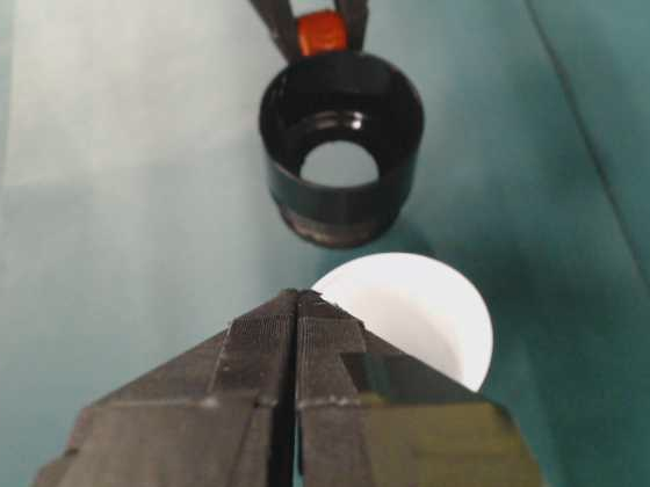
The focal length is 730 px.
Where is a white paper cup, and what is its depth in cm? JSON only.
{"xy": [410, 298], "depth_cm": 31.0}
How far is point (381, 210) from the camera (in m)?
0.32
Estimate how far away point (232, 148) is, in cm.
43.2
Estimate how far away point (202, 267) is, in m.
0.40
